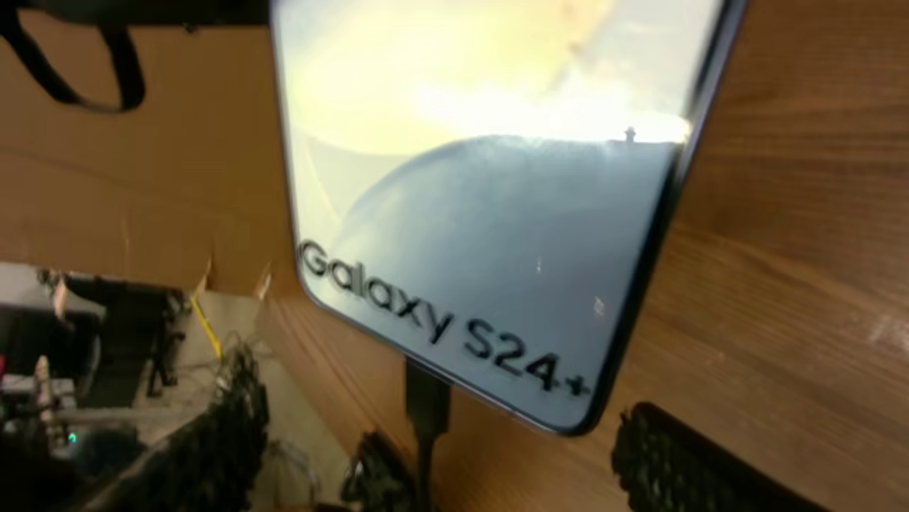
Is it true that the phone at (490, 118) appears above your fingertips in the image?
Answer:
yes
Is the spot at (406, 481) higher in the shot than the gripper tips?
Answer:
no
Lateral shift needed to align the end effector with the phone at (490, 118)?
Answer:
right: 0.6cm
